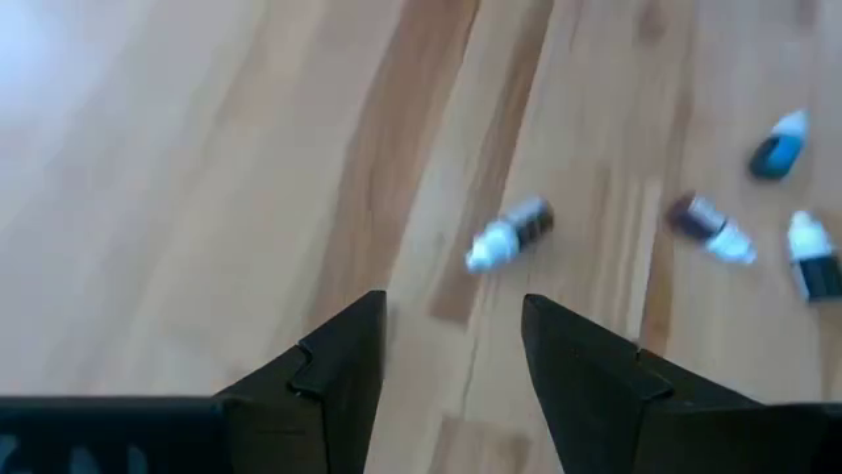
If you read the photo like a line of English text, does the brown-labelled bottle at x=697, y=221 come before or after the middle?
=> after
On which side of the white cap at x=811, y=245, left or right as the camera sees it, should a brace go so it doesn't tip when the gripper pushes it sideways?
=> right
